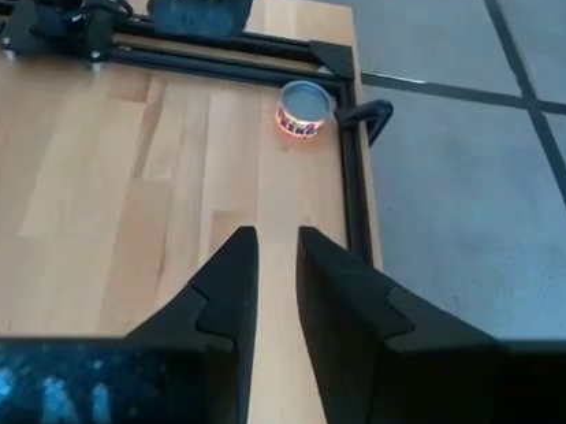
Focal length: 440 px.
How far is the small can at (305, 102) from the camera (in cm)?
56.6
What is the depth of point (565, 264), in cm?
151.2
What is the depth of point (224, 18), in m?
0.257
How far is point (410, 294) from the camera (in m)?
0.073
